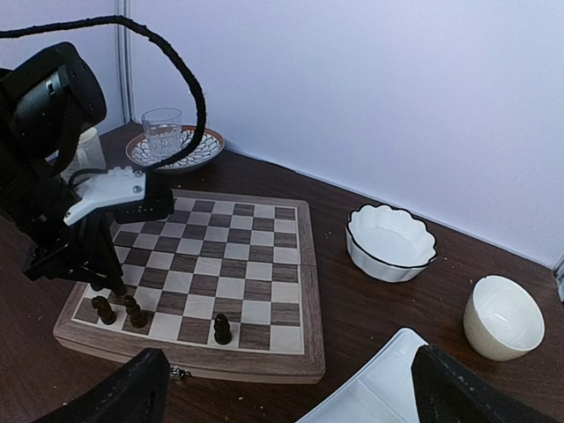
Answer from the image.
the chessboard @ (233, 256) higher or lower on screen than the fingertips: Higher.
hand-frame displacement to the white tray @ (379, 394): 9 cm to the right / 19 cm down / 9 cm forward.
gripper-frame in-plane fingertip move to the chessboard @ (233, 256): 7 cm to the left / 11 cm down.
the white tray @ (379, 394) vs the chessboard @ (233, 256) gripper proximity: The white tray.
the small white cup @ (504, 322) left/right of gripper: Right.
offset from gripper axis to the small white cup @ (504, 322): 29 cm to the right / 18 cm down.
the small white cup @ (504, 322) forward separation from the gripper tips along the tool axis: 16 cm.
